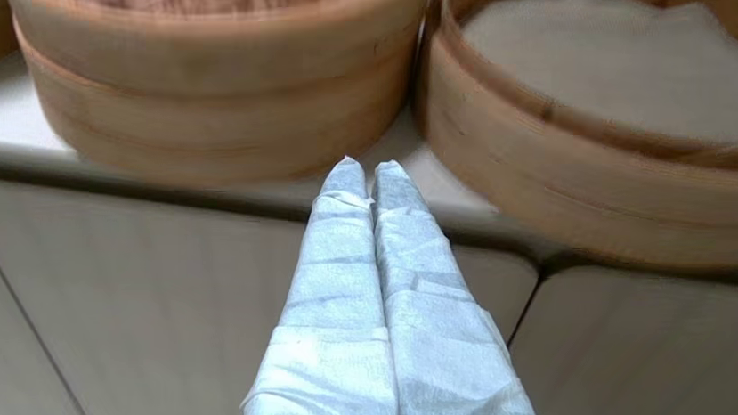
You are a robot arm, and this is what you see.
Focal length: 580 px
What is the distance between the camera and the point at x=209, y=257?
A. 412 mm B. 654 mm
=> A. 412 mm
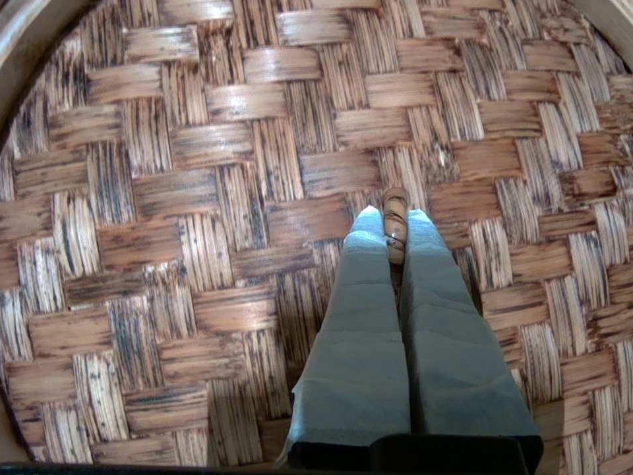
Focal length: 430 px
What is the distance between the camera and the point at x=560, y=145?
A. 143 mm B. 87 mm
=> A. 143 mm
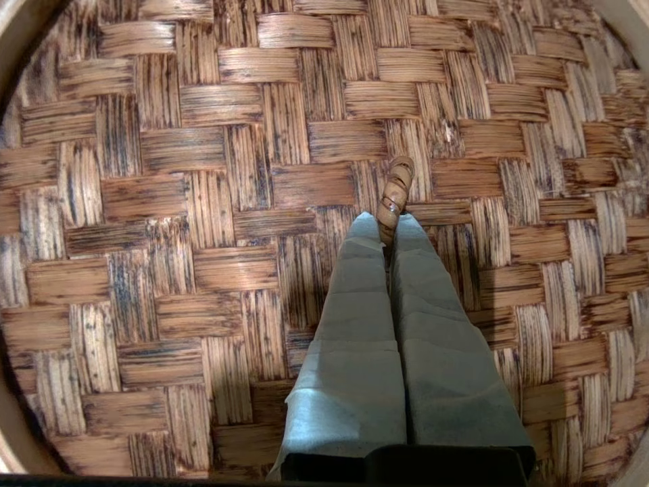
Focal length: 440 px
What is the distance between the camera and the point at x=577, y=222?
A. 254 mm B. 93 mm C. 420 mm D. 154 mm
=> D. 154 mm
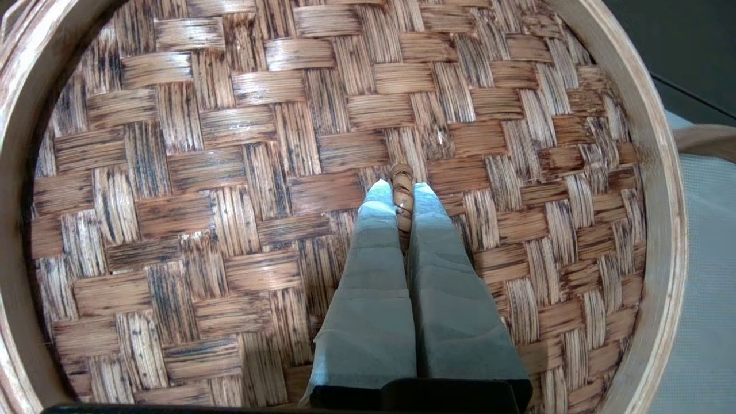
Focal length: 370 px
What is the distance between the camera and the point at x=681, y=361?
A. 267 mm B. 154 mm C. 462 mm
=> A. 267 mm
